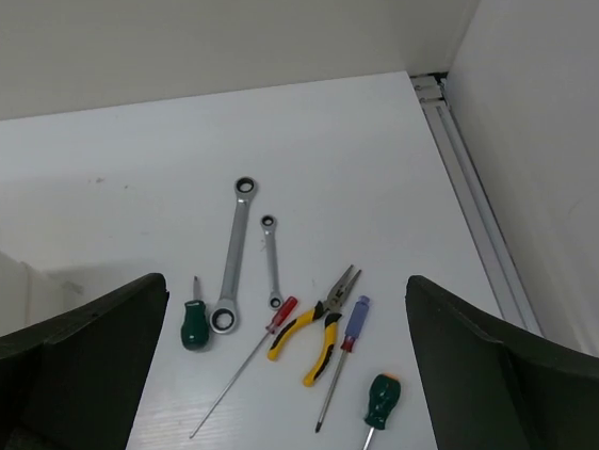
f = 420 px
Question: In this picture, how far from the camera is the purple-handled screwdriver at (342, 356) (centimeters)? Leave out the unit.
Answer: 51

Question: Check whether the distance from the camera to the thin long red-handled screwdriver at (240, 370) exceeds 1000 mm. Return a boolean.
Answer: False

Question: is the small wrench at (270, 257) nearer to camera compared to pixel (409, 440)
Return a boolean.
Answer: False

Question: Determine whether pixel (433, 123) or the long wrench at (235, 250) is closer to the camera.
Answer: long wrench at (235, 250)

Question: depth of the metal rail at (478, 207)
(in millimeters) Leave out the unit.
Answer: 629

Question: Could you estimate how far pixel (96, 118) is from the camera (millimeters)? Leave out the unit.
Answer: 683

